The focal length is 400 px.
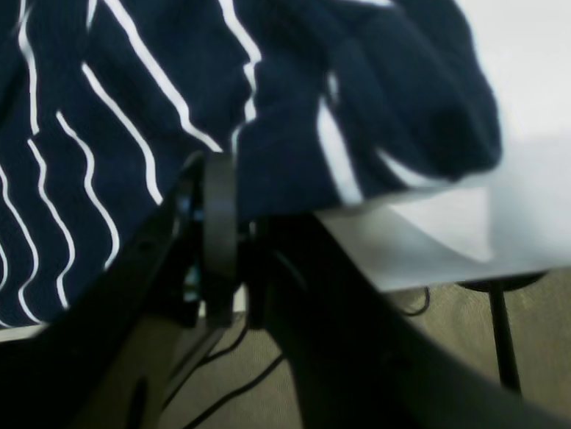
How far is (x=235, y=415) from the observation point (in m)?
1.296

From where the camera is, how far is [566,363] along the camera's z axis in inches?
33.68

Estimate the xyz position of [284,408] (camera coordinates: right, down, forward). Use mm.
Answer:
(-9, 578, 1206)

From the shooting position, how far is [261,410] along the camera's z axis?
1245 millimetres

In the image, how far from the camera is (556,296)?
81.8cm

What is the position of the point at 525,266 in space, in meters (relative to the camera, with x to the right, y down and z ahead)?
(0.060, 0.013, 0.111)

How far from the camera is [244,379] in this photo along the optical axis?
1.224m

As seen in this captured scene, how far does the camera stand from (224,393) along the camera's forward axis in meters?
1.278

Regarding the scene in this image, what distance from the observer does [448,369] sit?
6.0 cm

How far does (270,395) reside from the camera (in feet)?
3.966

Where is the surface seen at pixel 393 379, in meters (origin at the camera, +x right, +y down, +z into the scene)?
(0.014, 0.022, 0.057)

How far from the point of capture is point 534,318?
2.772 feet
